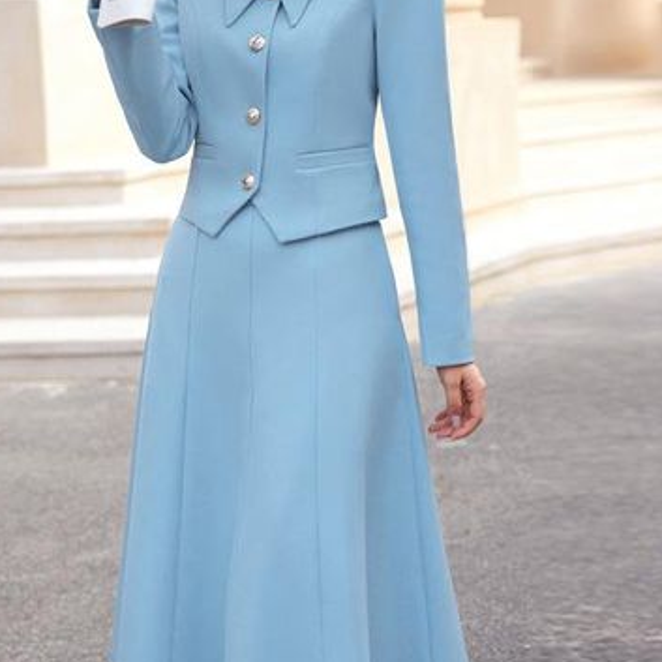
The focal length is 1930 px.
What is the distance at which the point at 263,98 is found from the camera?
272 cm

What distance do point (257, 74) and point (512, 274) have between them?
6586 millimetres

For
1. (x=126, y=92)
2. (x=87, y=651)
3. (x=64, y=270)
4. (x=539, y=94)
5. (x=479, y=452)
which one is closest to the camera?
(x=126, y=92)

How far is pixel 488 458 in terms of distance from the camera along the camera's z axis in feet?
18.9

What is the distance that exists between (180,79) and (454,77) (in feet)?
23.1

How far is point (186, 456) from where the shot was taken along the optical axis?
2.75 meters

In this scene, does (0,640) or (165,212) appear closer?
(0,640)

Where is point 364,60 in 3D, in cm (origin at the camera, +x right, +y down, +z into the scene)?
(5, -38, 273)

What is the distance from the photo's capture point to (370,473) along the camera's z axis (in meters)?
2.74

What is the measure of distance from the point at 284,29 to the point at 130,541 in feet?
2.52

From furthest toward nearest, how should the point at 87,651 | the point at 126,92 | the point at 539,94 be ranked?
the point at 539,94 > the point at 87,651 > the point at 126,92

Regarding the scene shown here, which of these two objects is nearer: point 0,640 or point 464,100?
point 0,640

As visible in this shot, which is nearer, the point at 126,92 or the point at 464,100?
the point at 126,92

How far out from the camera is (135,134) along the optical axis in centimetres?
278

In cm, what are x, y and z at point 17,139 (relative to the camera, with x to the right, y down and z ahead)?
(-140, -86, 861)

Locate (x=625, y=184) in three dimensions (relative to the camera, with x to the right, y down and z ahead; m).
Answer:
(1.76, -0.87, 11.55)

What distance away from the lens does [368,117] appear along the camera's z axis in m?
2.78

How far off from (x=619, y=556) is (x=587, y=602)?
15.2 inches

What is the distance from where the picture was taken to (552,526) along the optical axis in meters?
5.01

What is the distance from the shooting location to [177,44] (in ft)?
9.23

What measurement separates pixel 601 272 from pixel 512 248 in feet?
1.46

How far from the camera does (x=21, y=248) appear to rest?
7989 mm

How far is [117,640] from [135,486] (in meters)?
0.23
